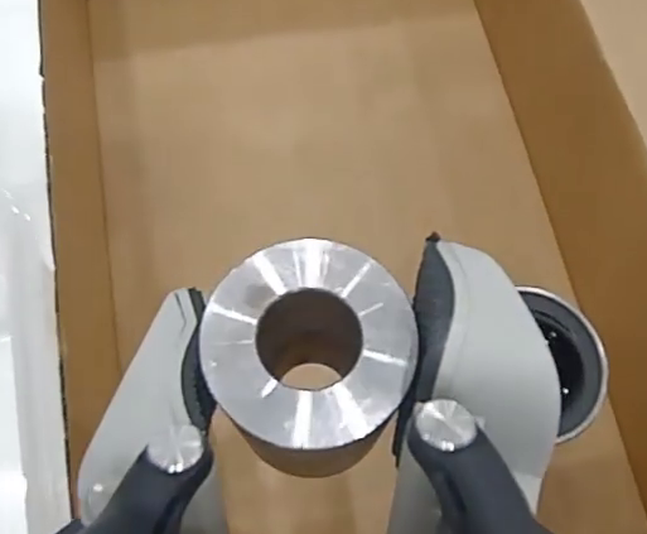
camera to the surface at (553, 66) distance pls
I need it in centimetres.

26.8 centimetres.

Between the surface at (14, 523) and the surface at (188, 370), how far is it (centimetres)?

17.6 centimetres.

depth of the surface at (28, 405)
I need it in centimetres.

15.1 centimetres.

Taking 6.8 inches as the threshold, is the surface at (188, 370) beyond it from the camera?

No.

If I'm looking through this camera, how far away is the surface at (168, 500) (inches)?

3.2 inches.

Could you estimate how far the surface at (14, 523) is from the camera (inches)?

9.0 inches.

